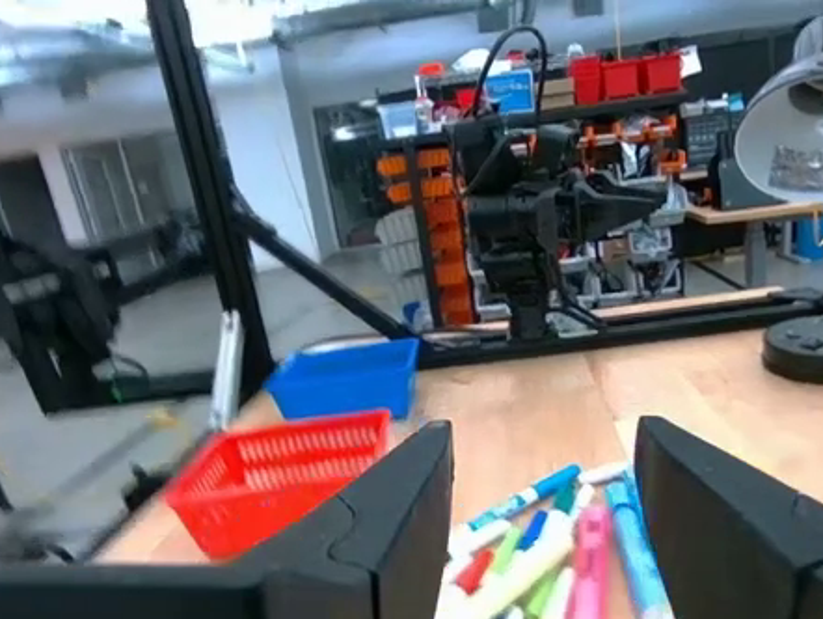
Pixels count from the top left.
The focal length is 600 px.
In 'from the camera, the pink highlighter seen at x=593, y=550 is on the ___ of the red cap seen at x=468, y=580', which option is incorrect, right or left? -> left
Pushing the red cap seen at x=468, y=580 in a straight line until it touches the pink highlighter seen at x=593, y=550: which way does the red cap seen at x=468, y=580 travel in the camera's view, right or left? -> right
